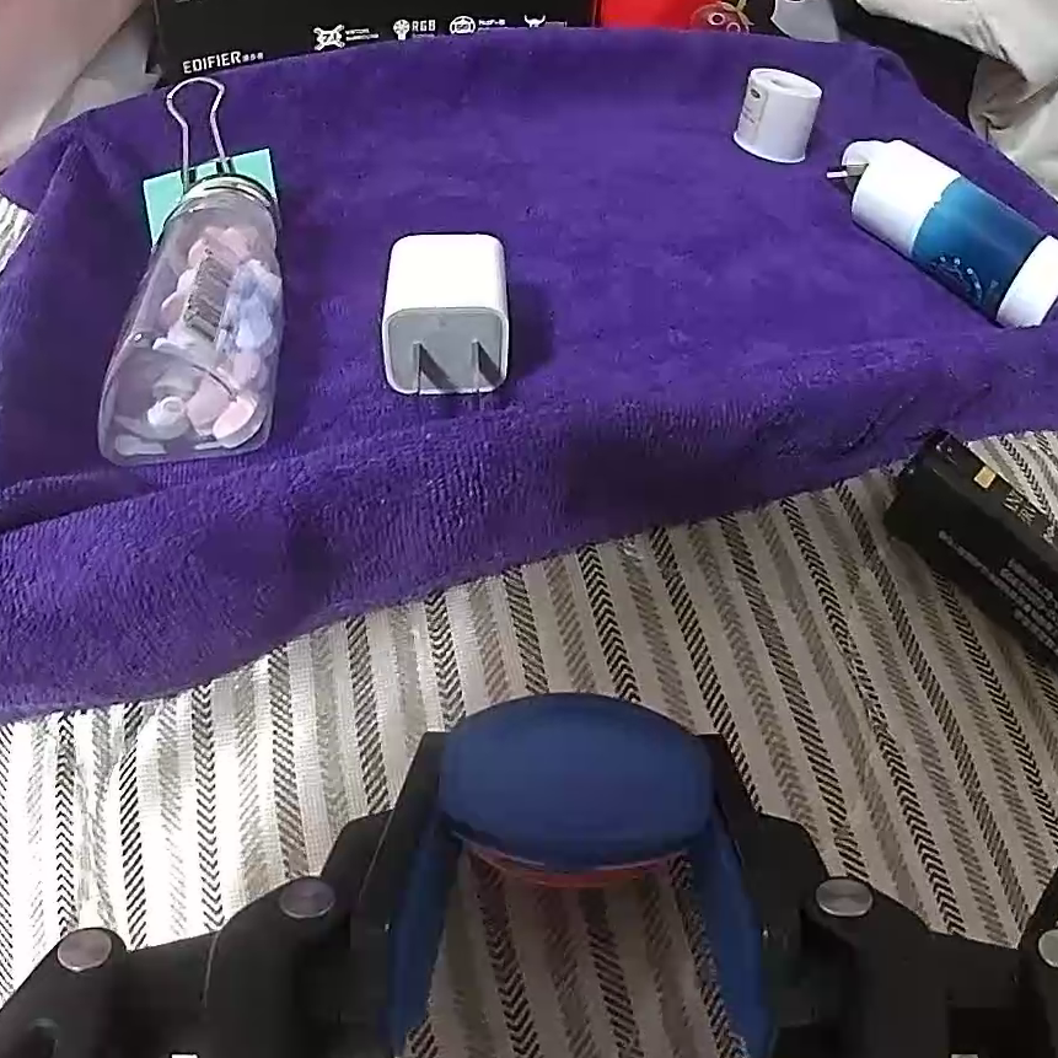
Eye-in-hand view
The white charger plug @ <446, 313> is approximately 27 mm in width.
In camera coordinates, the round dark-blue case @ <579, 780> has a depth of 92 mm.
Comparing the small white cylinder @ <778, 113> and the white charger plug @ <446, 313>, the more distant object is the small white cylinder.
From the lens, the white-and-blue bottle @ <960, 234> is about 197 mm away.
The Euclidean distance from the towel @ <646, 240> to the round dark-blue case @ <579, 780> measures 174 mm.
